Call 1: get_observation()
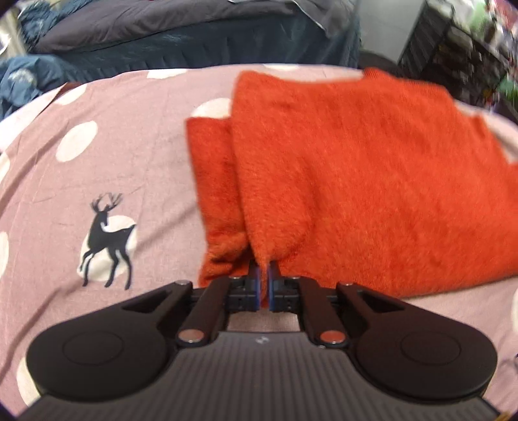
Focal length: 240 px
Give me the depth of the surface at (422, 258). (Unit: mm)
167 mm
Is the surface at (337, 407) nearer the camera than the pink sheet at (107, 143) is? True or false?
True
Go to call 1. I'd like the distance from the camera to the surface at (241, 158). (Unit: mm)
181 mm
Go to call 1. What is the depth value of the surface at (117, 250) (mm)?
187 mm
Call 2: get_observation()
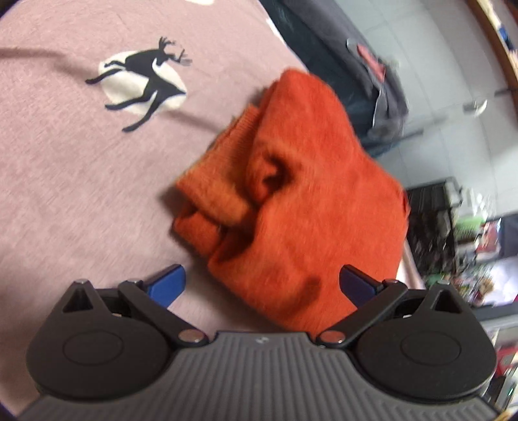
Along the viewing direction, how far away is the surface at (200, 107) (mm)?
177 mm
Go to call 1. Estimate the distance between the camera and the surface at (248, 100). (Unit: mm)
219 mm
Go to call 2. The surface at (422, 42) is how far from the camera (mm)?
829 mm
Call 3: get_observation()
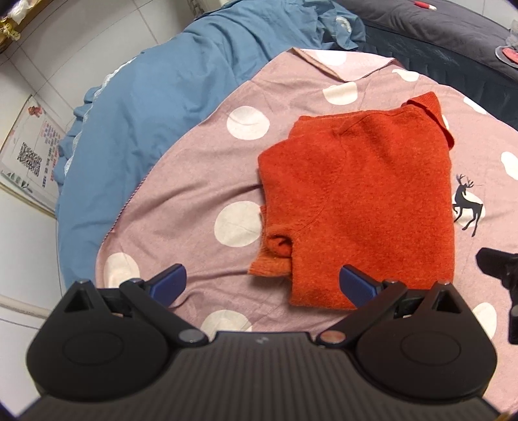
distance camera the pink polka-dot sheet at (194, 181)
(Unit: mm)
323 mm
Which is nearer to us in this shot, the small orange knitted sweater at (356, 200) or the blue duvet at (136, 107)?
The small orange knitted sweater
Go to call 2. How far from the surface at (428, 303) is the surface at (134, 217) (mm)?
154 mm
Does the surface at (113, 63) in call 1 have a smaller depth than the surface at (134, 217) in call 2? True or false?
False
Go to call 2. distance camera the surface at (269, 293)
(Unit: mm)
148 mm
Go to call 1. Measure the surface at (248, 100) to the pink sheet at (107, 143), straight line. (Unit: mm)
179 mm
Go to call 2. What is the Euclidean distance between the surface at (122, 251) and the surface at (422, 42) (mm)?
1511 mm
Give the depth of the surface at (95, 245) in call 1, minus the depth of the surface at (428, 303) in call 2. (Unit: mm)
117 mm
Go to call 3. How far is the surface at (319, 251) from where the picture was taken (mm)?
232 mm
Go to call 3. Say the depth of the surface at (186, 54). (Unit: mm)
374 mm
